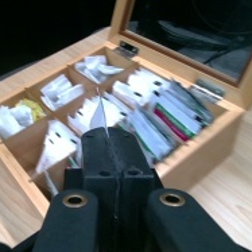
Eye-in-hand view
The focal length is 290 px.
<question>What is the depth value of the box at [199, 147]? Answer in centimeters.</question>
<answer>Approx. 29.8 cm</answer>
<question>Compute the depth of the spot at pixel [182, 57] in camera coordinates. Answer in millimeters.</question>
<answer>Approx. 375 mm</answer>
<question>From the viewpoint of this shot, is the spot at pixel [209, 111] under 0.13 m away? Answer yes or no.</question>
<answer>No</answer>
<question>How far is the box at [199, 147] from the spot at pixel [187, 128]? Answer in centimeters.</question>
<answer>Approx. 2.2 cm</answer>
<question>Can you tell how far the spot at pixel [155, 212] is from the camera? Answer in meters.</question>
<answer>Approx. 0.068 m</answer>
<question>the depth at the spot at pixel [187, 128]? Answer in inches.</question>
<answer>Approx. 12.0 in</answer>
